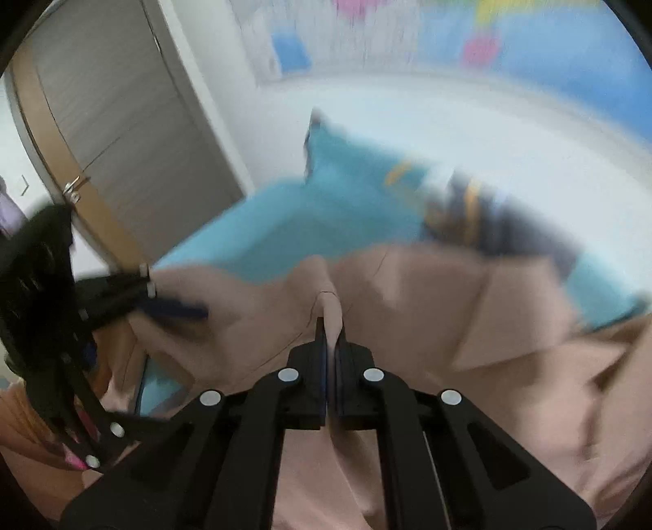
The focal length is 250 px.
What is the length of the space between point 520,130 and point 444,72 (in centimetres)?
9.0

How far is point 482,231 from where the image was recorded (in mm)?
229

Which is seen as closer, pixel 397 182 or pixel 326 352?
pixel 326 352

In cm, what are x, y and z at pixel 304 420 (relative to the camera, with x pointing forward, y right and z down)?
(6.3, -0.6, 4.4)

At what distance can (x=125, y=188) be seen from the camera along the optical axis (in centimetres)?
95.0

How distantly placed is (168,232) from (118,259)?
1.150 feet

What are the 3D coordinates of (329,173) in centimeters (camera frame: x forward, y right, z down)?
(41.6, 0.7, -16.1)

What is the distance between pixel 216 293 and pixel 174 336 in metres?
0.060

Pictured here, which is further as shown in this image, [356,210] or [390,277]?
[356,210]

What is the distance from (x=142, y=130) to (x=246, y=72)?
0.782 metres

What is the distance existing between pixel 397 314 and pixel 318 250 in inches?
5.80

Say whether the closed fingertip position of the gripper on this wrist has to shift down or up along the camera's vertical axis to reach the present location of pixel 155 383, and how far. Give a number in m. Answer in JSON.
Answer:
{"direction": "down", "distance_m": 0.094}

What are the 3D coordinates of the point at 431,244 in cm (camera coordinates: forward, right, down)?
(26.7, 11.9, -2.5)

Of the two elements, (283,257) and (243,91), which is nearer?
(283,257)

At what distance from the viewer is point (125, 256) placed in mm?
1109

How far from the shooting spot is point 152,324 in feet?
0.611

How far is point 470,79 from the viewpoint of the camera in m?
0.152

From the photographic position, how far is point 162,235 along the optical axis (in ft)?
3.970

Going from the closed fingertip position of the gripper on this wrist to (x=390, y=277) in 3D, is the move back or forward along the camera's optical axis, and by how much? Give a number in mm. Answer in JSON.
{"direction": "forward", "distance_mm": 45}

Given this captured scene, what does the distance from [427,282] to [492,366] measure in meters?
0.074

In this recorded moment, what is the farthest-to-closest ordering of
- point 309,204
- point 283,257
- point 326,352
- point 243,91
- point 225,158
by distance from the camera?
1. point 225,158
2. point 243,91
3. point 309,204
4. point 283,257
5. point 326,352

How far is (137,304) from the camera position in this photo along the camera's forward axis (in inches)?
5.77

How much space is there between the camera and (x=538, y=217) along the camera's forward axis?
17.4 cm

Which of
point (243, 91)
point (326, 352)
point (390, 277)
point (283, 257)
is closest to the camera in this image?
point (326, 352)

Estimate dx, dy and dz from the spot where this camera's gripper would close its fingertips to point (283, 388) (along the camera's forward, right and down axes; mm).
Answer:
(-61, -13, -1)

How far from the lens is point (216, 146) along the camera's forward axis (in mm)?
1149

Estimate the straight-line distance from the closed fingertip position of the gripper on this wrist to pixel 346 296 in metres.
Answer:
0.053
